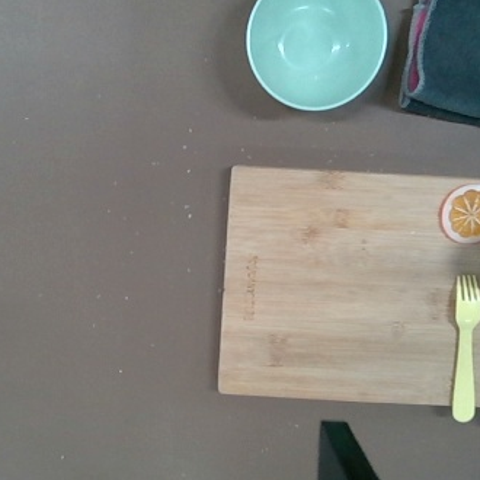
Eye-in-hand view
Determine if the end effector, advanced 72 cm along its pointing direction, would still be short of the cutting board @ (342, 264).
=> No.
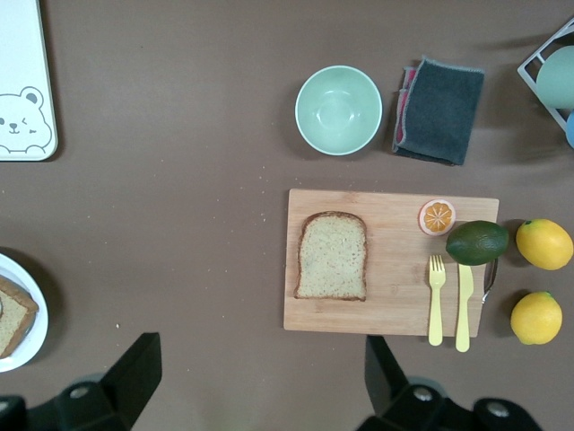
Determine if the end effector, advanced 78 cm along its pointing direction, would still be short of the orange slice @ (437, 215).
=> No.
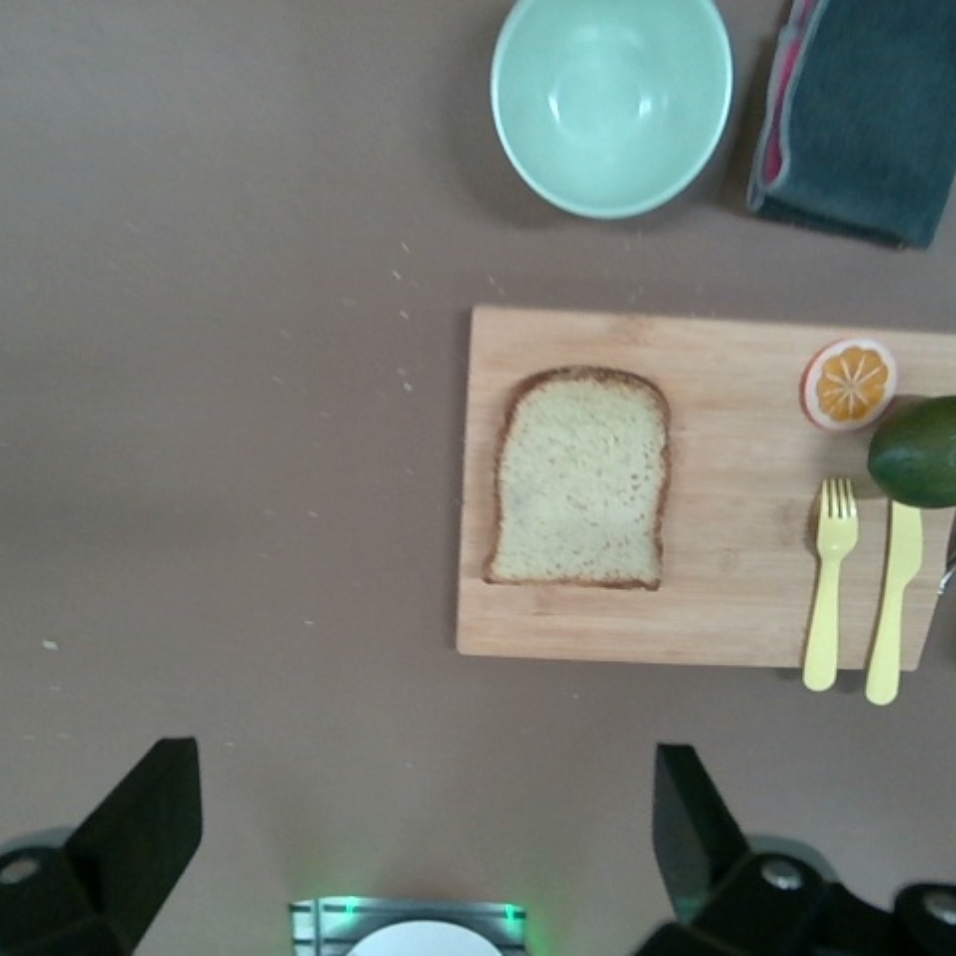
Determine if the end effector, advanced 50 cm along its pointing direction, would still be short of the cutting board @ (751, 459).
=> No.
